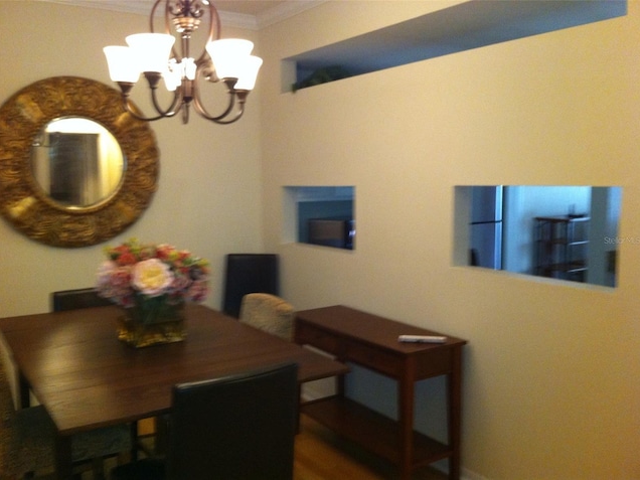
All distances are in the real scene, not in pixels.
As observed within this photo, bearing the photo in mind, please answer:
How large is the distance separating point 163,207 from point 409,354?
89.9 inches

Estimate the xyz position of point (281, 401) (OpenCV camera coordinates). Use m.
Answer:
(-0.13, 0.53, 1.94)

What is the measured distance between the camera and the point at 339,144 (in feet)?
12.3

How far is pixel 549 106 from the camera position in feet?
8.31

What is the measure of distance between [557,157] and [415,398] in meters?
1.54

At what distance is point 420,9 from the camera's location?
3.05 m

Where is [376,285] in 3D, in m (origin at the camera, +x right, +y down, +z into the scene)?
(0.34, 0.27, 3.51)

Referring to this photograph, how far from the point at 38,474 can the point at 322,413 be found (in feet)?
4.99

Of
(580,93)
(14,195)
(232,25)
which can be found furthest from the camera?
(232,25)

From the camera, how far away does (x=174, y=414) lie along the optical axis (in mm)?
1758

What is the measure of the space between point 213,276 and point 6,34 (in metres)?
2.08

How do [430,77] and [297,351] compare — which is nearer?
[297,351]

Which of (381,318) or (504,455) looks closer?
(504,455)

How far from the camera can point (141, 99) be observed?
4.07 m

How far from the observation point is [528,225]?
5203 millimetres

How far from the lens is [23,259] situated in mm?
3752

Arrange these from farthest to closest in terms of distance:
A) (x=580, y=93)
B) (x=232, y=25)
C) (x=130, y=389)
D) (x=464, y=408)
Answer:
(x=232, y=25), (x=464, y=408), (x=580, y=93), (x=130, y=389)

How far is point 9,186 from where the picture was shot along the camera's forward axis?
3639 mm

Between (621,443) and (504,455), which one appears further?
(504,455)

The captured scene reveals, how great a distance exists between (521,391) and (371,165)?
59.4 inches

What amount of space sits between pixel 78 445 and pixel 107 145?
2.17m

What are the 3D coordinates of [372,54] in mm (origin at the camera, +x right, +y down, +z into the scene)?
(355, -1243, 3973)

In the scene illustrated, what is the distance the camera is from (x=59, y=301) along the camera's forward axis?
10.6 feet
